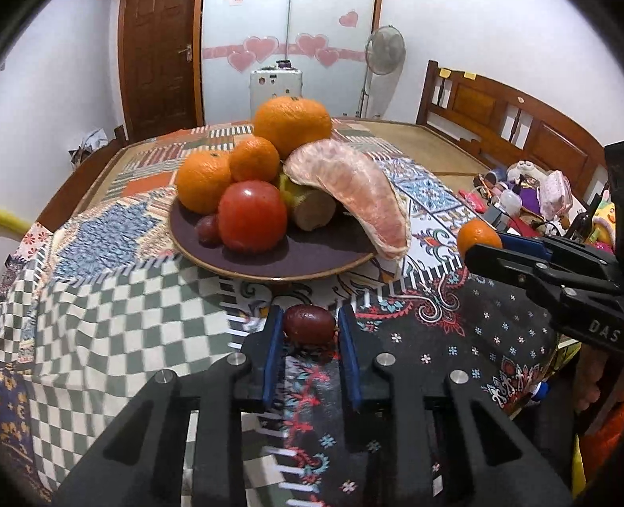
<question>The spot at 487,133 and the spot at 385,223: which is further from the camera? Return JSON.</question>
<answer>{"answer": "spot at 487,133"}</answer>
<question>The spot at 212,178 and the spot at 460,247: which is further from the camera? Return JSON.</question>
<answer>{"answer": "spot at 212,178"}</answer>
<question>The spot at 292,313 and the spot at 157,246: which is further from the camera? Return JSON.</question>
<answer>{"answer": "spot at 157,246"}</answer>
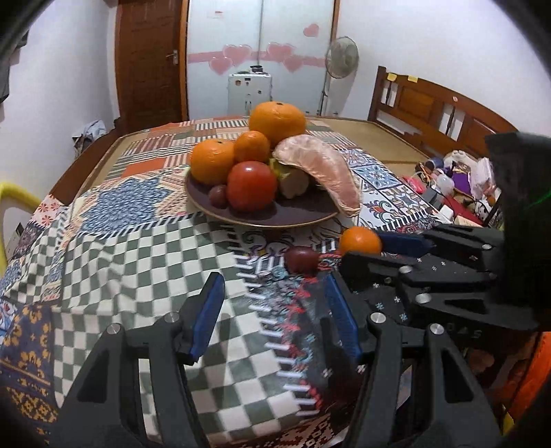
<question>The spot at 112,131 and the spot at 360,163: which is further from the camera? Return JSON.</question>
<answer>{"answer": "spot at 112,131"}</answer>
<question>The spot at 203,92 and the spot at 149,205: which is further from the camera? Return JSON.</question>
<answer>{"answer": "spot at 203,92"}</answer>
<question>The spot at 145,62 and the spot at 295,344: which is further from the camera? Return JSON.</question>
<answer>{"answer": "spot at 145,62"}</answer>
